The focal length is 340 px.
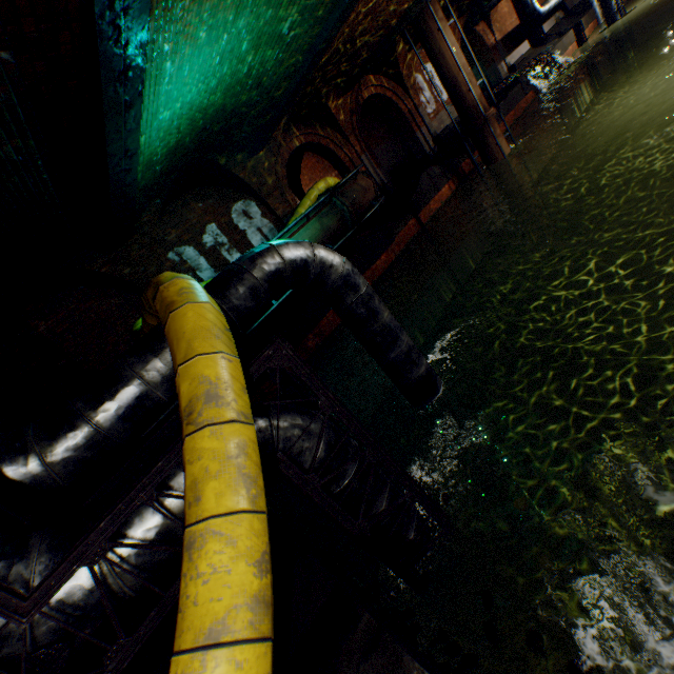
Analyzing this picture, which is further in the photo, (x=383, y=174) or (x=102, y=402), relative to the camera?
(x=383, y=174)

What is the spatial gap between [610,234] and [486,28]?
1677 cm

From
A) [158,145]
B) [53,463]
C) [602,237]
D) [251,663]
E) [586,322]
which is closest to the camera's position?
[251,663]

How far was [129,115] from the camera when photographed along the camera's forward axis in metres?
4.30

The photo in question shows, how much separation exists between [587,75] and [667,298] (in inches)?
903

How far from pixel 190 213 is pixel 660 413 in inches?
515

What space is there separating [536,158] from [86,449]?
2264cm

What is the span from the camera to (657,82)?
19.1 m

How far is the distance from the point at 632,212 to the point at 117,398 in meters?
16.8

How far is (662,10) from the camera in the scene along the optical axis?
23.8 metres

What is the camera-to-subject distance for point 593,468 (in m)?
6.90

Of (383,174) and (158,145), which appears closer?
(158,145)

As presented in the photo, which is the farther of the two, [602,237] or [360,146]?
[360,146]

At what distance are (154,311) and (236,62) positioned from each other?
18.1 feet

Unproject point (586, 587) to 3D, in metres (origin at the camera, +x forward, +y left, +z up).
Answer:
(5.41, -4.00, -4.01)

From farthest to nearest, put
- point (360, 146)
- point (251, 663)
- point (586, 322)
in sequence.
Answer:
point (360, 146) > point (586, 322) > point (251, 663)

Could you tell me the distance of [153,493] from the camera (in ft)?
6.88

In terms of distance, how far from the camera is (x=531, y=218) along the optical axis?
45.5ft

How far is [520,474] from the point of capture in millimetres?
7754

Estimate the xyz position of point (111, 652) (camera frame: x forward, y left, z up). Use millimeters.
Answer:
(1937, 1298, -1812)

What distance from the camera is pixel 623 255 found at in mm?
10750

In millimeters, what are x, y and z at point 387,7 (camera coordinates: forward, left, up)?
(9164, -1360, 8949)

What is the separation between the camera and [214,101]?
22.5 feet
